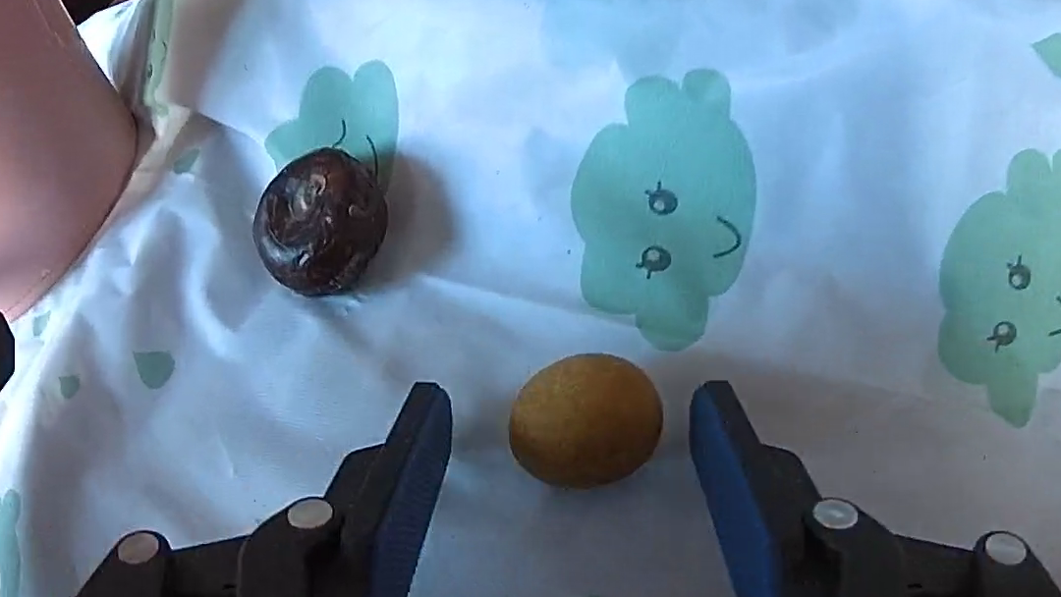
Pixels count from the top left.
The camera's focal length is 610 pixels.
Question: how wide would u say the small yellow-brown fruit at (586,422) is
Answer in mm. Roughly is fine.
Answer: 30mm

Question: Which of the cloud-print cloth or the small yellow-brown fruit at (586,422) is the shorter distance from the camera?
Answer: the small yellow-brown fruit

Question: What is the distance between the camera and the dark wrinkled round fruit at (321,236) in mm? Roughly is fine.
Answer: 141mm

